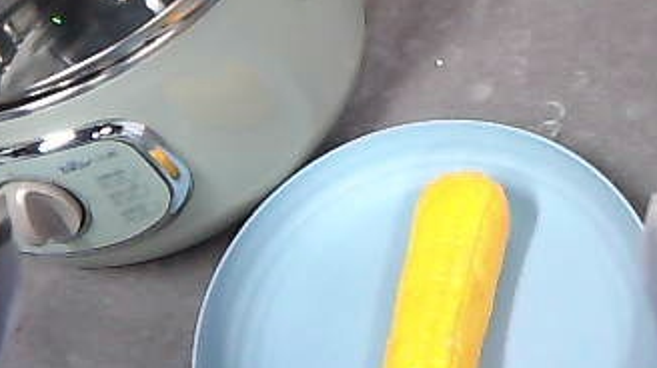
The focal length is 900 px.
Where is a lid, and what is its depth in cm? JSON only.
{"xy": [27, 3], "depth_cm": 53.3}
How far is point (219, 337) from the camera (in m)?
0.405
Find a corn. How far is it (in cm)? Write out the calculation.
Location: (457, 241)
Edge pixels: (393, 321), (483, 340)
Apparent size = sqrt((483 - 393)**2 + (340 - 321)**2) = 92 px
Physical size ~ 3.6 cm
Depth = focal length * physical size / apparent size = 900 * 3.6 / 92 = 35.2 cm
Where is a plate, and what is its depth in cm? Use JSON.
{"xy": [293, 321], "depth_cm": 41.3}
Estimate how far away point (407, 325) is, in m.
0.355
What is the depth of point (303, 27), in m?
0.424
